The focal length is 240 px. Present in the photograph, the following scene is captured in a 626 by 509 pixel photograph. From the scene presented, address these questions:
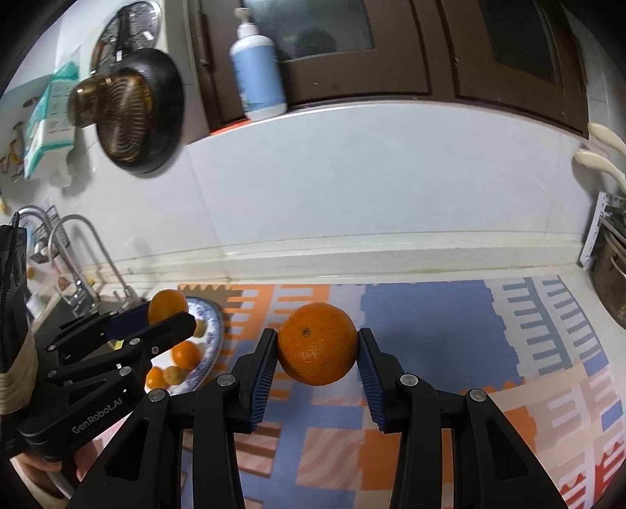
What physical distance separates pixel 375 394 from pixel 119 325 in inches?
6.64

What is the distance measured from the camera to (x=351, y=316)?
308mm

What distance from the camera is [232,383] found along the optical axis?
7.0 centimetres

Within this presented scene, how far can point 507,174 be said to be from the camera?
0.25 m

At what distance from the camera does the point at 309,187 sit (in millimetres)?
319

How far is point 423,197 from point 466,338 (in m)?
0.20

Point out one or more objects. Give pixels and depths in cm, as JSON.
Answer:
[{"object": "dark pan", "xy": [143, 114], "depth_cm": 22.1}]

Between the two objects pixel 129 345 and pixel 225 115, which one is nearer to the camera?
pixel 129 345

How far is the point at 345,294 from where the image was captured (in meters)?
0.34

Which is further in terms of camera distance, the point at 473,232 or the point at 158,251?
the point at 158,251

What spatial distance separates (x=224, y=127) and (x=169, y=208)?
0.17m

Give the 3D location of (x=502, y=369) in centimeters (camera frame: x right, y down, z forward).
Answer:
(21.0, 11.2, 19.4)

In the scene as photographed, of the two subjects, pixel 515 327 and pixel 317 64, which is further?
pixel 317 64

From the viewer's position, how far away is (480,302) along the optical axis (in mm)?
278

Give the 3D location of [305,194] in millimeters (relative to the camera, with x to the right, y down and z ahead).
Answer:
(-15, -105, 326)

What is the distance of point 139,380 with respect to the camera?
8.3cm

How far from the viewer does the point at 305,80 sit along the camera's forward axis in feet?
0.91

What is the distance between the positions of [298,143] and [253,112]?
82mm
